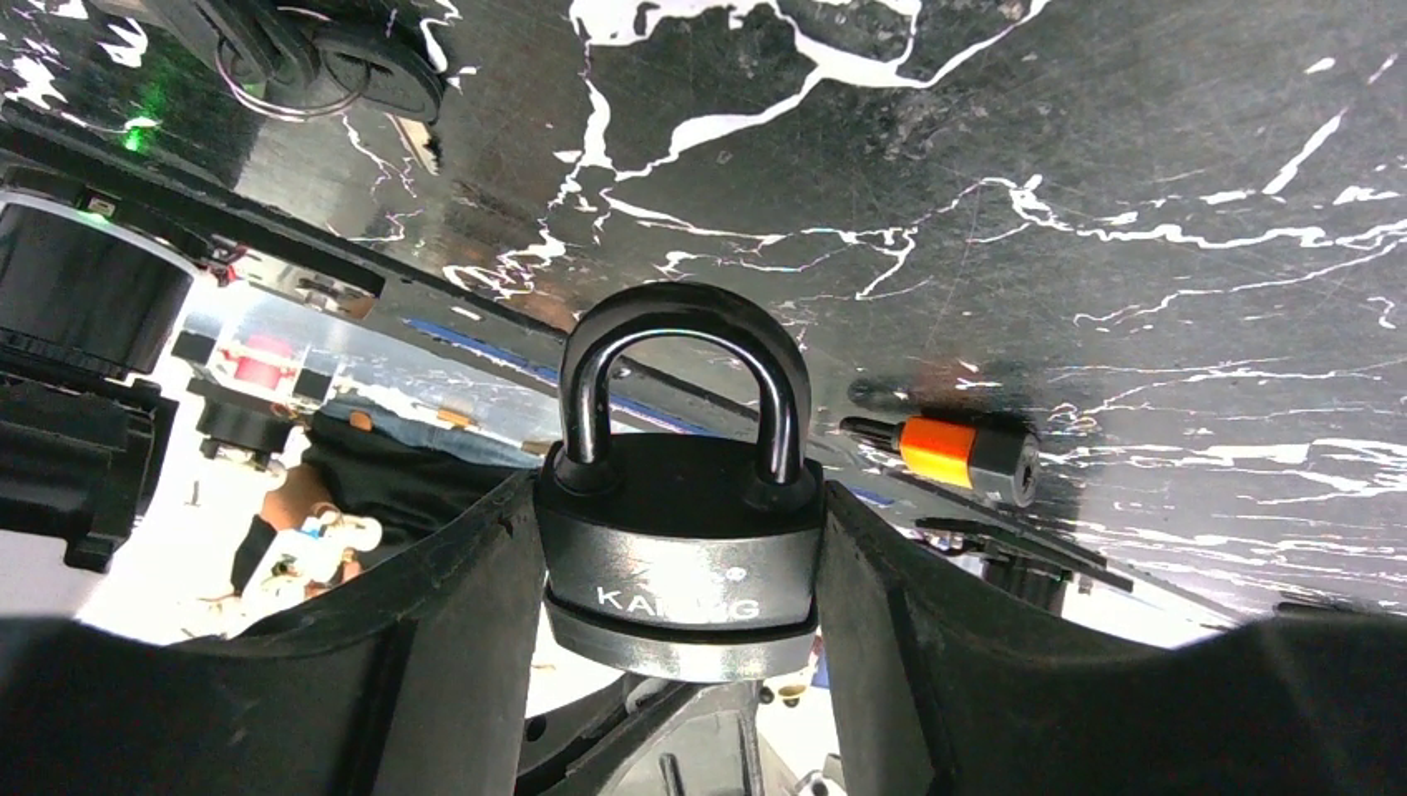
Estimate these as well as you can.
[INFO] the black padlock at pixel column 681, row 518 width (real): 53 millimetres
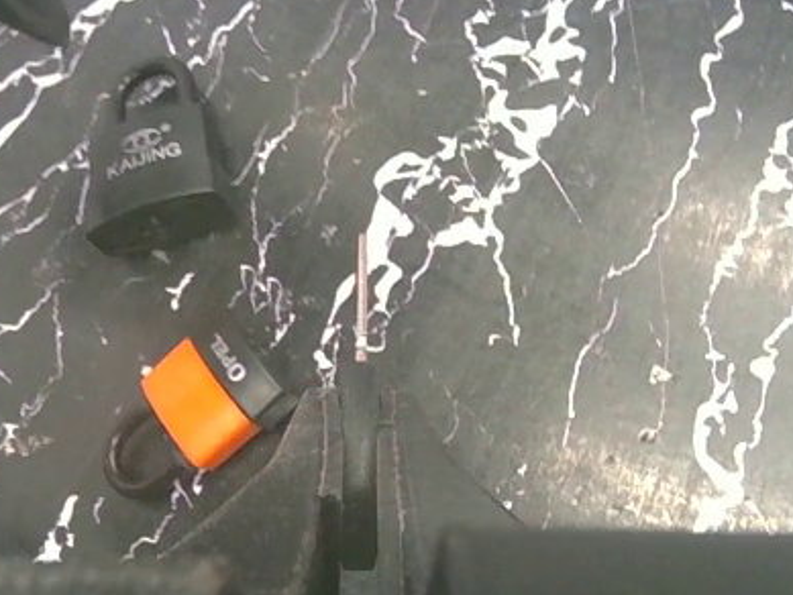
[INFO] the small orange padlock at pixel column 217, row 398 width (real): 43 millimetres
